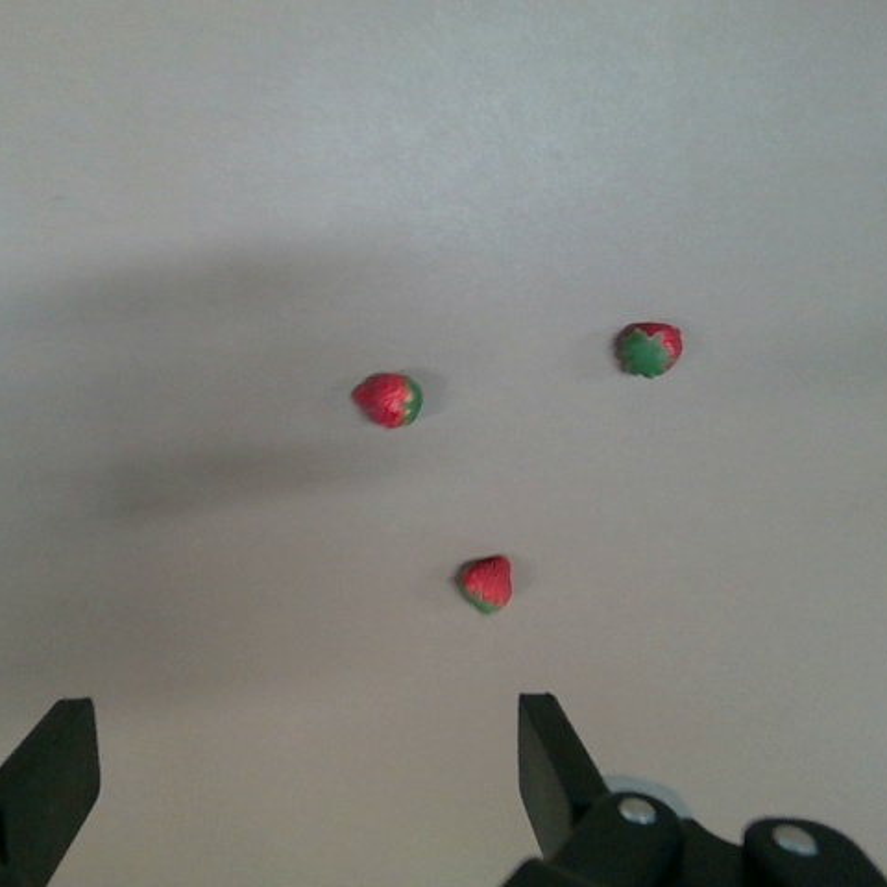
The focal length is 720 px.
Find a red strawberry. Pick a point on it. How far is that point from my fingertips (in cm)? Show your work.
Where the fingertips would meet: at (308, 706), depth ≈ 16.4 cm
Red strawberry: at (485, 581), depth ≈ 44.8 cm
Ahead = object depth − fingertip depth = 44.8 − 16.4 = 28.4 cm
Right of the fingertips ≈ 9.2 cm
Down from the fingertips ≈ 2.5 cm
Total distance = √(ahead² + right² + down²) = √(28.4² + 9.2² + 2.5²) = 30.0 cm
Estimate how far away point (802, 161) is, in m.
0.390
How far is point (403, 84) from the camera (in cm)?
37.3
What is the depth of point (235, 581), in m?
0.468
